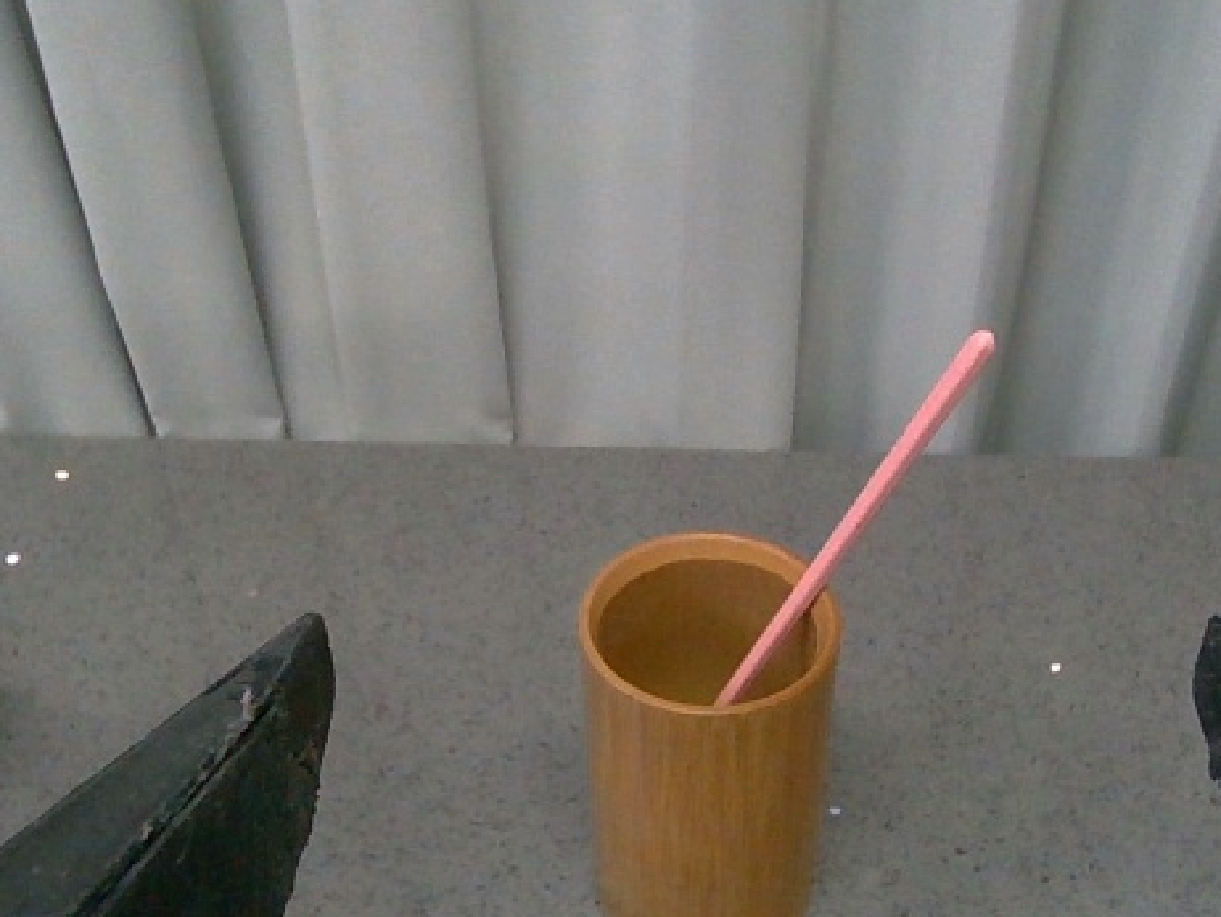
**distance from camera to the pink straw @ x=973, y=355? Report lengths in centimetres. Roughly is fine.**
30

